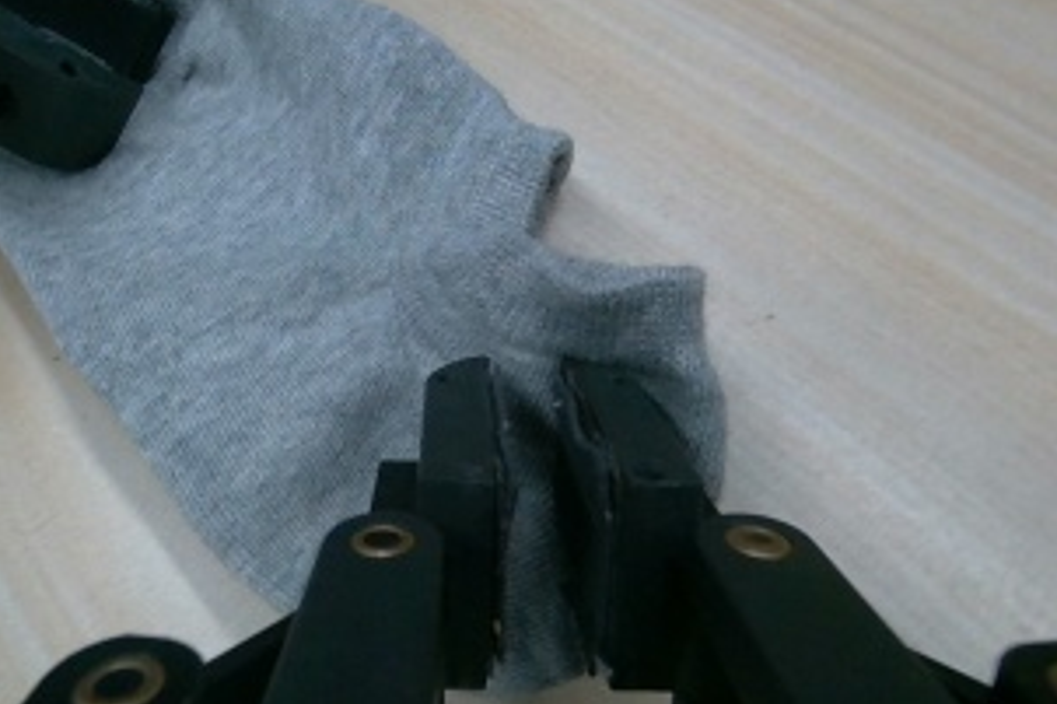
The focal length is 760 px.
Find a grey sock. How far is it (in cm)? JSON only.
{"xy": [292, 253], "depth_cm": 12.6}
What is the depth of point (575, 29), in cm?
15.6
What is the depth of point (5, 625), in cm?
12.1
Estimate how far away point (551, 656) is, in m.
0.093
